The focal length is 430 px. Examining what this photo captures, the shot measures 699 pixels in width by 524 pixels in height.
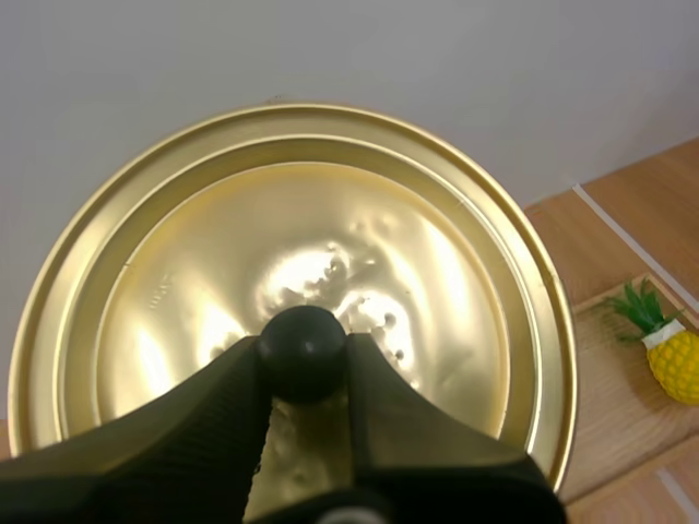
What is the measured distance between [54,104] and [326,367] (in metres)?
0.224

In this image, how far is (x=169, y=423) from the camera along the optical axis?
7.3cm

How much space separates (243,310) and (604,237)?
533mm

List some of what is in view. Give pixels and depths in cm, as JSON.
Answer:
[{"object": "shiny gold lid", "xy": [448, 263], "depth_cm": 14.7}]

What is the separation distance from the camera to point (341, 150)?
0.149 metres

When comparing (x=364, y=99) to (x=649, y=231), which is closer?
(x=364, y=99)

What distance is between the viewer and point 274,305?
0.142m

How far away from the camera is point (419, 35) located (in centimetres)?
29.1

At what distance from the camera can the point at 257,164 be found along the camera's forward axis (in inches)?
5.93

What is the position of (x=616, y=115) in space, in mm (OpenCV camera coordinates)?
(300, -169, 486)

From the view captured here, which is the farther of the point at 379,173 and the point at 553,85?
the point at 553,85

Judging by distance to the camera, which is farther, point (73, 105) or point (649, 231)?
point (649, 231)

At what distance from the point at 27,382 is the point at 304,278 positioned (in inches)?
3.44

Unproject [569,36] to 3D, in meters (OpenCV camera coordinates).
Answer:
(0.178, -0.189, 0.353)

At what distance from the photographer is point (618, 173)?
59.6cm

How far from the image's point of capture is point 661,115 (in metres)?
0.531

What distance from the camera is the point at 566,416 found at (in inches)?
5.22

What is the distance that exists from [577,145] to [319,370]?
50.3 centimetres
